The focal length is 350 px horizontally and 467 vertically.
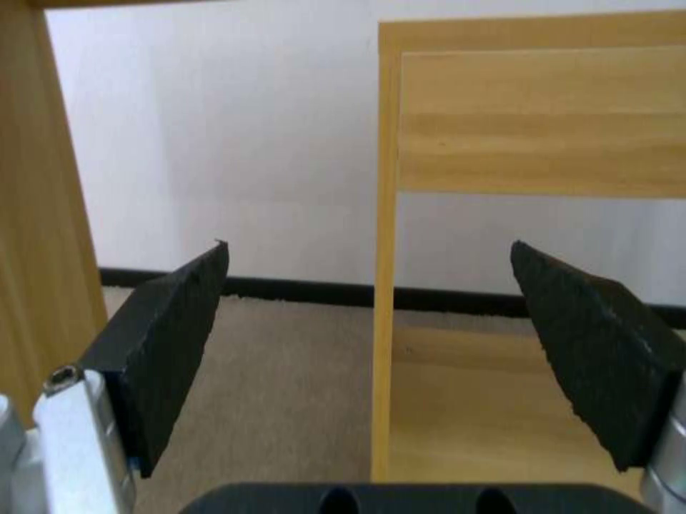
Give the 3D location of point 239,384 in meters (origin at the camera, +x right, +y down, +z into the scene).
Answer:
(-0.232, 0.213, 0.771)

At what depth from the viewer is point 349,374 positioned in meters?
0.796

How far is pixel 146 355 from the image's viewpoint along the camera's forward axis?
7.9 centimetres

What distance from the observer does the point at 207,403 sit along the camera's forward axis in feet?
2.382

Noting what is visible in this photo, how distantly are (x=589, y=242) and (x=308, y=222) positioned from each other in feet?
2.432

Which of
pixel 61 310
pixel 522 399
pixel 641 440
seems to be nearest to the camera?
pixel 641 440

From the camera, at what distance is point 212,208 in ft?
3.365

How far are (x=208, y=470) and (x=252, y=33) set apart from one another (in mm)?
753

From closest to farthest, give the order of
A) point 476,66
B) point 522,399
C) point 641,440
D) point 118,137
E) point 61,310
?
point 641,440
point 476,66
point 522,399
point 61,310
point 118,137

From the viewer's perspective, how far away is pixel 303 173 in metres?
0.955

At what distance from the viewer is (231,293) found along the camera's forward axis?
1.071 m

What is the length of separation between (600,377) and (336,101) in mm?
869

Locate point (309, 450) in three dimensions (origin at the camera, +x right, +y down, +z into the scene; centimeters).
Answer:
(-6.2, 26.7, 63.8)

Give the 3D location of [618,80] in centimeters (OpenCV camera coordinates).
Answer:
(20.1, -9.7, 25.2)

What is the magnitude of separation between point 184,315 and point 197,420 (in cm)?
68.6

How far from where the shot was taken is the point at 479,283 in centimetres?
96.3

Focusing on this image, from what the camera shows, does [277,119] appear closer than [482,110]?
No

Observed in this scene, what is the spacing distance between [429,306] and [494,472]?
53.7 cm

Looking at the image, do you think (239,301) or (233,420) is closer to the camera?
(233,420)

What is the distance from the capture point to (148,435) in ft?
0.257

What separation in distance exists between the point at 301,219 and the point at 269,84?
0.922 ft

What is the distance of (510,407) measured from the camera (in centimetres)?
55.9
